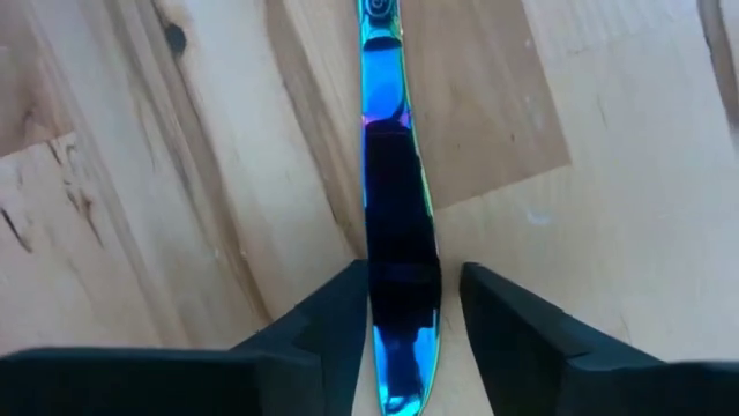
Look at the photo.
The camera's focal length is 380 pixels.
how far left or right do the fingers have to go to be in line with the iridescent knife at pixel (398, 213)
No need to be exact. Spell it out.
=> Five millimetres to the left.
Which vertical way does the arm shift, in its camera's picture, to aim straight at the iridescent knife at pixel (398, 213)?
=> Up.
